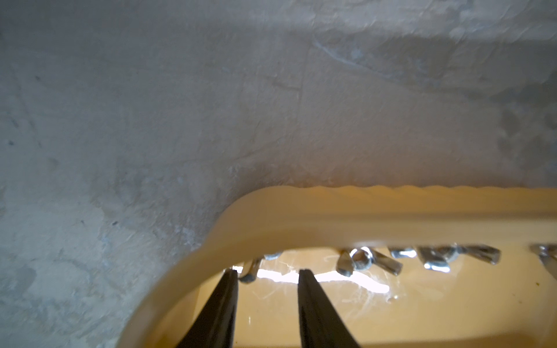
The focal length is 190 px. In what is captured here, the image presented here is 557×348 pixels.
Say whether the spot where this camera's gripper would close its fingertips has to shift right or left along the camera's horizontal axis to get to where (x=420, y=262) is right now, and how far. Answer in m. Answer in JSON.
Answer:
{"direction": "right", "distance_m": 0.086}

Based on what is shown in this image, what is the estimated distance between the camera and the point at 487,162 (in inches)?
4.18

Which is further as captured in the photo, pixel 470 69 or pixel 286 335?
pixel 286 335

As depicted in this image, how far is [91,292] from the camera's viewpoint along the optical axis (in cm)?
10.9

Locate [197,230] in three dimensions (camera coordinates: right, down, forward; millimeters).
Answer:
(-40, 31, 106)

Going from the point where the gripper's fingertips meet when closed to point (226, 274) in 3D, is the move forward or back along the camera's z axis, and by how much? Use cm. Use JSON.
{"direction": "back", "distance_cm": 1.9}

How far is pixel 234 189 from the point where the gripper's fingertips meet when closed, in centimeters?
4.6

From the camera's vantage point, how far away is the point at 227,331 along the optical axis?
6.3 cm

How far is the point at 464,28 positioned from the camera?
9.2 centimetres

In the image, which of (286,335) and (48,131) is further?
(286,335)

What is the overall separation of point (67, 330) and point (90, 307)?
0.066 ft

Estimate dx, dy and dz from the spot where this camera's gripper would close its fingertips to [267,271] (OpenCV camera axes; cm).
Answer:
(-0.2, 0.3, 1.3)

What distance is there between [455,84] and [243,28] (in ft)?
0.349

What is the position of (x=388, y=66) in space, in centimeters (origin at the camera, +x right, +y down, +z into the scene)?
(5.6, -4.6, 9.3)

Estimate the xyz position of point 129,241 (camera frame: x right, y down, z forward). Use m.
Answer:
(-0.076, 0.036, 0.105)

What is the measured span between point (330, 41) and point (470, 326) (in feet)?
0.600

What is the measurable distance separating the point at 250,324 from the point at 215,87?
0.412 ft

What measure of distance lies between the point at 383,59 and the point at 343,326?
0.347 ft

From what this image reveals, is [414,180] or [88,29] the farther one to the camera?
[414,180]

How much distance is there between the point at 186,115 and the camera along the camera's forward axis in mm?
92

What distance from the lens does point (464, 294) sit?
0.118 metres

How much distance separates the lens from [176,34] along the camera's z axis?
0.086 m

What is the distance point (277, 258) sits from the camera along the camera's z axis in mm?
107

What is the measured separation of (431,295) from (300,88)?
137mm

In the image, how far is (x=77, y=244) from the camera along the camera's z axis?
103 millimetres
